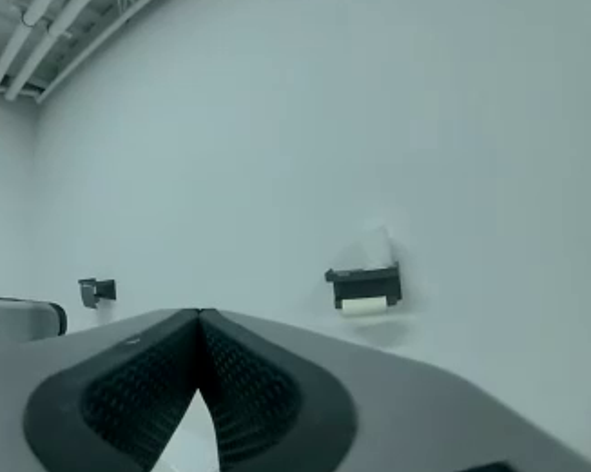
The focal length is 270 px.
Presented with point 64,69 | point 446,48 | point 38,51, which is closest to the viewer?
point 446,48

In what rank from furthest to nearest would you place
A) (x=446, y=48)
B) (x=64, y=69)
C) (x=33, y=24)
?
(x=64, y=69)
(x=33, y=24)
(x=446, y=48)

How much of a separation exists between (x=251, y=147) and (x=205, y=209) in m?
0.273

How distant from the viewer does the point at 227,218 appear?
90.2 centimetres

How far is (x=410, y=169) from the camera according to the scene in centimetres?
72.5

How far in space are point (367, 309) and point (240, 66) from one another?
0.885 m

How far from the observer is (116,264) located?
110.2cm

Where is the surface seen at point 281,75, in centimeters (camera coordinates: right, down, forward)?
(-2.1, -52.7, 82.1)

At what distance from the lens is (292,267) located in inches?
32.91

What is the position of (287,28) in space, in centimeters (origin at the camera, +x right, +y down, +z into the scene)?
(1.5, -72.0, 80.7)

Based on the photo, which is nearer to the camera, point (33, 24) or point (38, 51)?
point (33, 24)

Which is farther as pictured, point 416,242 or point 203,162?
point 203,162

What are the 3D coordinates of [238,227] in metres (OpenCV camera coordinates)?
(-0.183, -0.024, 0.891)

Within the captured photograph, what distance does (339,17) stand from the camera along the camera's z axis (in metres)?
0.747

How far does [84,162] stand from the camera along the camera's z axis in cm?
121.6

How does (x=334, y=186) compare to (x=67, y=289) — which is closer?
(x=334, y=186)

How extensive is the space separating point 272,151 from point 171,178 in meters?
0.443

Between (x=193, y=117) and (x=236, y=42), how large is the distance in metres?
0.347

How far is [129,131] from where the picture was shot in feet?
3.535

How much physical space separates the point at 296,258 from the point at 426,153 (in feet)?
1.497

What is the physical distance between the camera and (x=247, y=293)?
2.897ft

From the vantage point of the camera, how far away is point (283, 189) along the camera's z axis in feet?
2.750

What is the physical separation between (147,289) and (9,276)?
1.397 m
